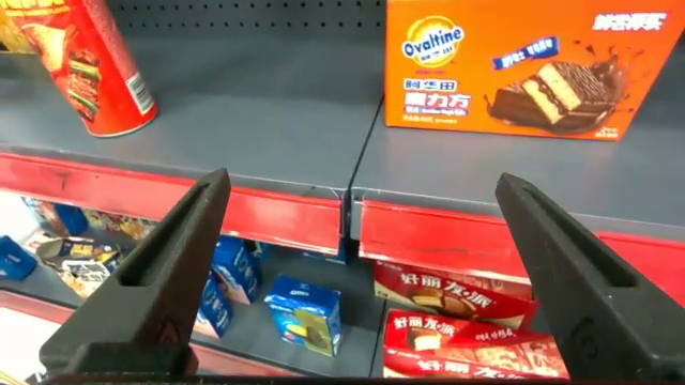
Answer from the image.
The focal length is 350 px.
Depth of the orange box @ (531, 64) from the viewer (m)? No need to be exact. 0.24 m
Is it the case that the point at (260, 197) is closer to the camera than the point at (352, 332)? yes
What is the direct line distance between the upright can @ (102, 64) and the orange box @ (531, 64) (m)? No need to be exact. 0.34 m
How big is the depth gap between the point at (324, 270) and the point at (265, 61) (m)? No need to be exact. 0.25 m
